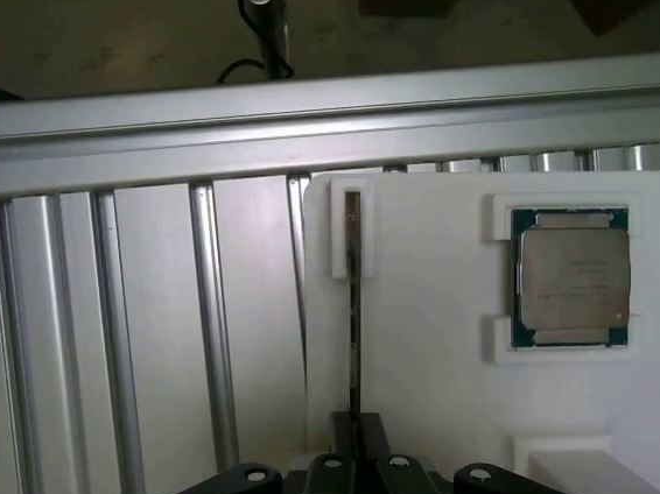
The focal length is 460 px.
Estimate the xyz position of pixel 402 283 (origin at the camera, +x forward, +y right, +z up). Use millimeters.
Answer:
(181, 29, -14)

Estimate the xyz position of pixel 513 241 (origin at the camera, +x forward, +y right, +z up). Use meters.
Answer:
(0.172, 0.068, 0.002)

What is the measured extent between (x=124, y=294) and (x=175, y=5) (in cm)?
103.4

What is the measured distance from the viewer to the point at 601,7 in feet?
3.404

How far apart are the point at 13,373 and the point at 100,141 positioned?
0.100 meters

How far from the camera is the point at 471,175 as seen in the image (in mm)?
183

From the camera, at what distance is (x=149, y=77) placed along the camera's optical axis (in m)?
1.004

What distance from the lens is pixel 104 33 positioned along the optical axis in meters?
1.005

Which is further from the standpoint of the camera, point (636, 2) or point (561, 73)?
point (636, 2)

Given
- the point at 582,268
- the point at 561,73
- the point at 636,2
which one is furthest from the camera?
the point at 636,2

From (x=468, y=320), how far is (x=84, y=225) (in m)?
0.158

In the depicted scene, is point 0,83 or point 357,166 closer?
point 357,166

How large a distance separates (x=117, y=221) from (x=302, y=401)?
104mm

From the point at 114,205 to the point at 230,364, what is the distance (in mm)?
79

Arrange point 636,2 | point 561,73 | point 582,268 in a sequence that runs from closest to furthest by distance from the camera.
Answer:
point 582,268
point 561,73
point 636,2

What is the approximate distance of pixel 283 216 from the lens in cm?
18.5

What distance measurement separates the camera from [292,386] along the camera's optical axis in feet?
0.603

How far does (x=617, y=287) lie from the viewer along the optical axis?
0.171 m

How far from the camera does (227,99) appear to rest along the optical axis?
0.185 metres

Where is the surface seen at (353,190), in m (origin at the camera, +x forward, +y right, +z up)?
(0.170, 0.009, 0.021)

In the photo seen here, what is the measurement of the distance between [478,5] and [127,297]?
1.137 meters

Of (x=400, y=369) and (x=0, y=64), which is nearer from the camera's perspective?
(x=400, y=369)

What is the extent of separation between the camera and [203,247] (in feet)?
0.608
